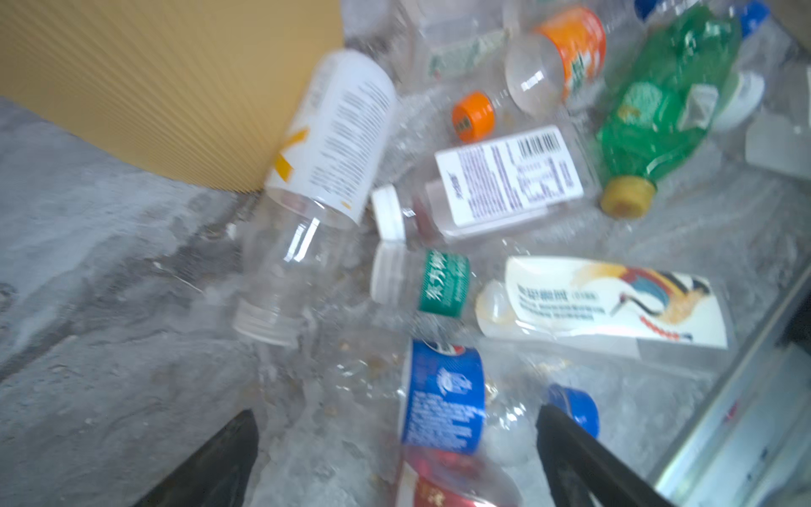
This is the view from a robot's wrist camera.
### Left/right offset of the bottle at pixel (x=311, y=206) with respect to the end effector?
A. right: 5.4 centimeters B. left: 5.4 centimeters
B. left: 5.4 centimeters

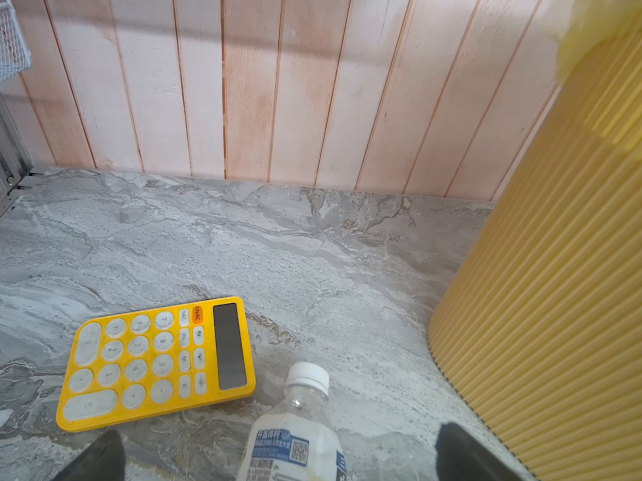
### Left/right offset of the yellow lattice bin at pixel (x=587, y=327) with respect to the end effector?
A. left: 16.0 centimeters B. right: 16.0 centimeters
B. right: 16.0 centimeters

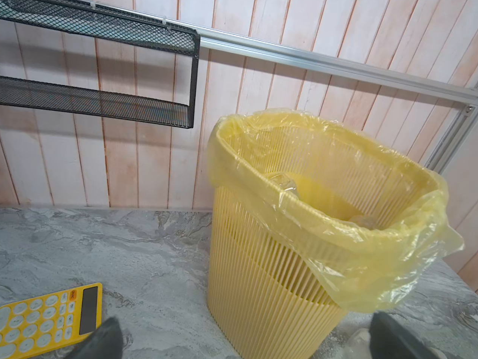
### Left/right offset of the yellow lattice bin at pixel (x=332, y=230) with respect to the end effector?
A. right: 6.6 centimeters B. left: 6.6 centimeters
A. right: 6.6 centimeters

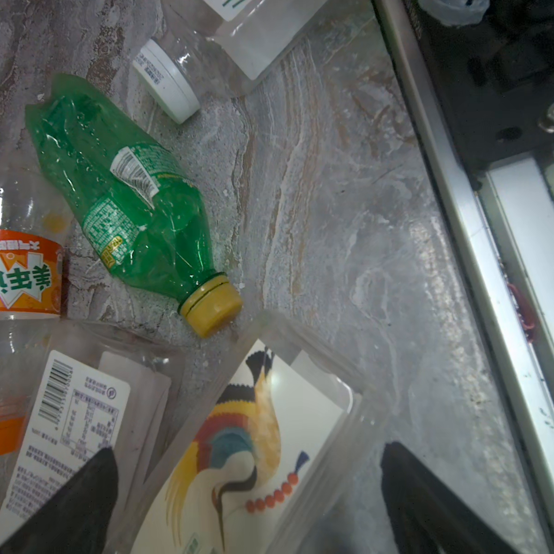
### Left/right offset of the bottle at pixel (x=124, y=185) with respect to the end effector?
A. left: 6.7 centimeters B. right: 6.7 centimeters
A. left: 6.7 centimeters

